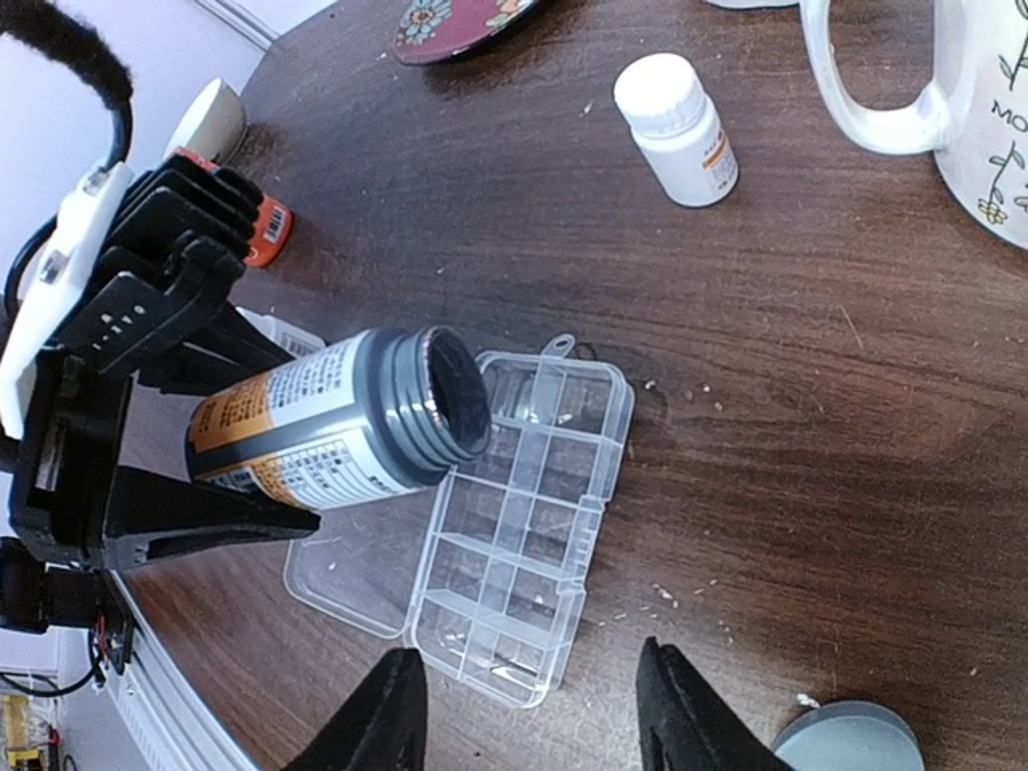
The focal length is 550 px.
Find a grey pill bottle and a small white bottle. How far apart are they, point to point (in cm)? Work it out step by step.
Grey pill bottle: pixel (370, 418), depth: about 14.2 cm
Small white bottle: pixel (665, 105), depth: about 15.9 cm
Gap across the image: about 13.3 cm
Depth gap = 15.9 - 14.2 = 1.7 cm
Distance = sqrt(gap across the image^2 + depth gap^2) = sqrt(13.3^2 + 1.7^2) = 13.4 cm
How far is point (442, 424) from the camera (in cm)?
14.5
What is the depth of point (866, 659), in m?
0.129
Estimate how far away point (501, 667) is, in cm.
19.2
